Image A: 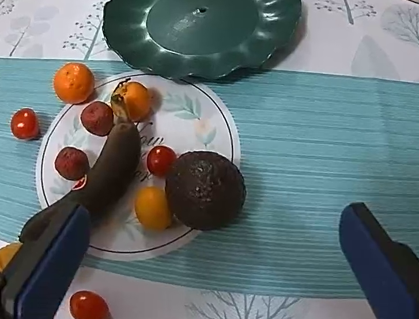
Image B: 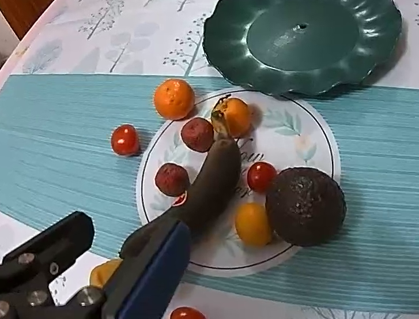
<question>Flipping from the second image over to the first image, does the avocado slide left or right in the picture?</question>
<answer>left</answer>
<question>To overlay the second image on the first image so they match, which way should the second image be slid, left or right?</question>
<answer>left</answer>
